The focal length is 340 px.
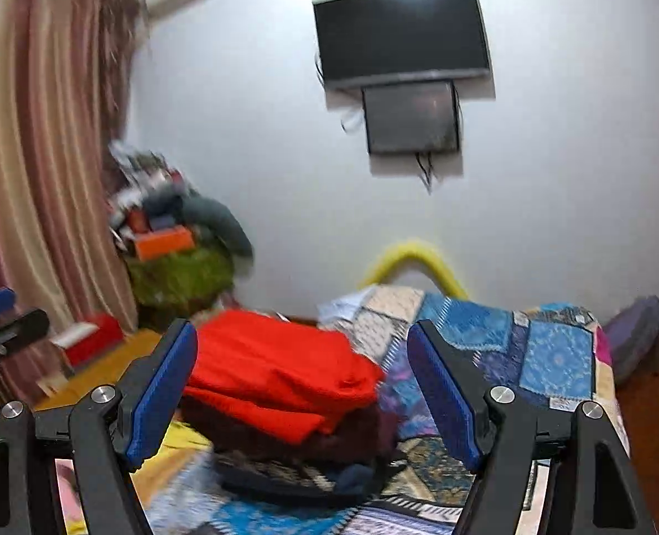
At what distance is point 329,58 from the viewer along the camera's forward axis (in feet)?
3.951

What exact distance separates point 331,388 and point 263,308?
1.580m

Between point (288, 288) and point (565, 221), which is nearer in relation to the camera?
point (565, 221)

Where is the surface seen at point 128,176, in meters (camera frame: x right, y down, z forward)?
(-1.120, -0.497, 1.617)

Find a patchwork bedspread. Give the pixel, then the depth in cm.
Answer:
(504, 343), 68.3 cm

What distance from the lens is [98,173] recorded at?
1.433m

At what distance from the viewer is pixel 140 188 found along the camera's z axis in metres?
1.500

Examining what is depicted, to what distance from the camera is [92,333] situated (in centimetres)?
92.6

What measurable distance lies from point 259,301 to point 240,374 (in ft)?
5.094

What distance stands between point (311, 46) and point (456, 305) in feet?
3.929

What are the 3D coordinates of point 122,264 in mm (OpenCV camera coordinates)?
(-1063, 1, 1529)

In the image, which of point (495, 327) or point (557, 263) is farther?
point (557, 263)

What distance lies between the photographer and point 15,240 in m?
1.045

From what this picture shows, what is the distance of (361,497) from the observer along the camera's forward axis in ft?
1.182

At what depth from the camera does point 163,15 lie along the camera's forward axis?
4.492ft

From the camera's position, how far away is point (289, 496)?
1.314 ft

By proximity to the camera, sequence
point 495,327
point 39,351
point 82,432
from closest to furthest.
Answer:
point 82,432, point 495,327, point 39,351

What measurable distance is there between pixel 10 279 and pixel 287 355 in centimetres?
156.7
